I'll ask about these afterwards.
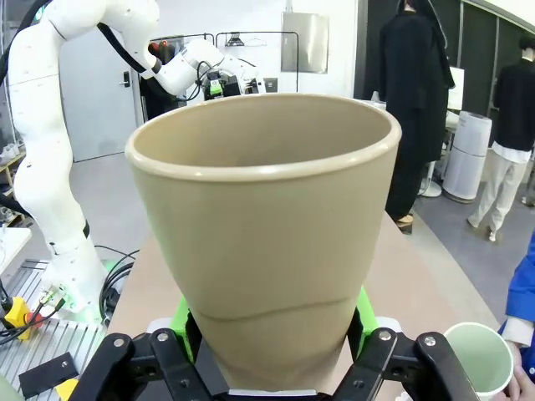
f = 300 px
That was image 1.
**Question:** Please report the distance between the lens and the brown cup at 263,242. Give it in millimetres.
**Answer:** 64 mm.

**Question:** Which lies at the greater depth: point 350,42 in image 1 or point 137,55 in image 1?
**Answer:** Point 350,42 in image 1.

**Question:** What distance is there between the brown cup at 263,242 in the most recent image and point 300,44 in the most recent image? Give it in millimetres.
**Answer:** 3918 mm.

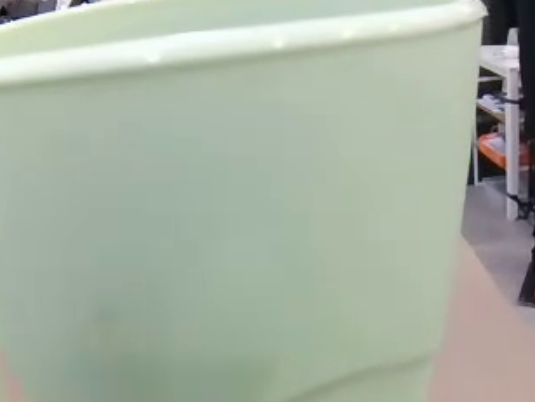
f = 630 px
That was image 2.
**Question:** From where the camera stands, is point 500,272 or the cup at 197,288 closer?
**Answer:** The cup at 197,288.

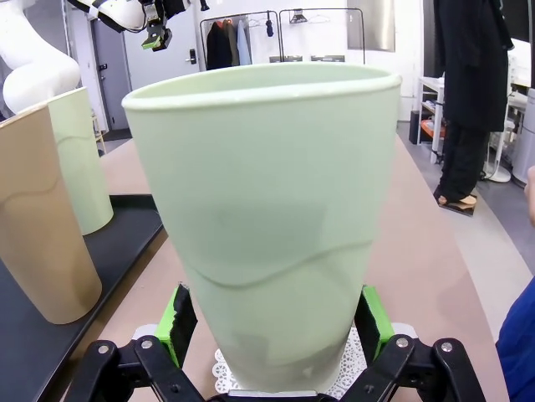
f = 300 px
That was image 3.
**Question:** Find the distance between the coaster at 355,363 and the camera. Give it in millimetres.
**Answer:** 160 mm.

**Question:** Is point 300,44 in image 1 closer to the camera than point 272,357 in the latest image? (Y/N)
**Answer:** N.

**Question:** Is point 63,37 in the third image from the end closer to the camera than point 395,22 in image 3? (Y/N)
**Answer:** Y.

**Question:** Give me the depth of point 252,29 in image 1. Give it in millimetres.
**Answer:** 3225 mm.

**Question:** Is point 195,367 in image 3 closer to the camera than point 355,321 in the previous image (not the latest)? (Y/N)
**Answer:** N.

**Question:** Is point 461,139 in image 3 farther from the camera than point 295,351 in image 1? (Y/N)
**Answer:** Y.

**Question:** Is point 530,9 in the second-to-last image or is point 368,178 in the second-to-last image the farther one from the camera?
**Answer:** Point 530,9 in the second-to-last image.

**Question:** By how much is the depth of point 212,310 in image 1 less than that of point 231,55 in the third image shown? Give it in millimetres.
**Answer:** 3191 mm.

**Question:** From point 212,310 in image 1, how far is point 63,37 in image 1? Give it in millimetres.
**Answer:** 616 mm.

